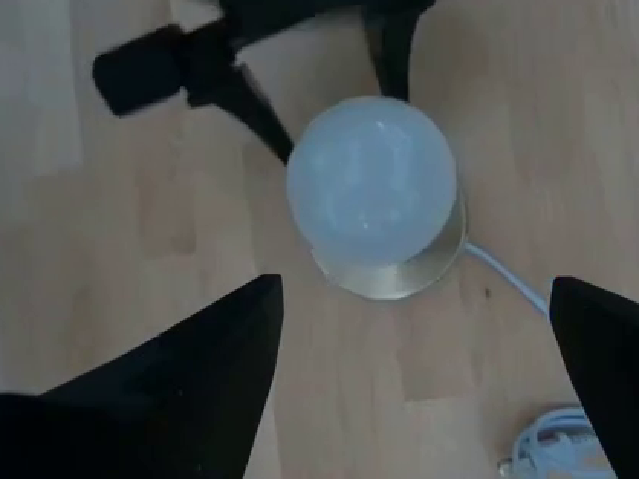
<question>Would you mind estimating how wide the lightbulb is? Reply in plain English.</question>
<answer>The lightbulb measures 6.0 centimeters across.</answer>
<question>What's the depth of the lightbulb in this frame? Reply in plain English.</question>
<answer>From the viewpoint of this photo, the lightbulb is 17.2 centimeters away.</answer>
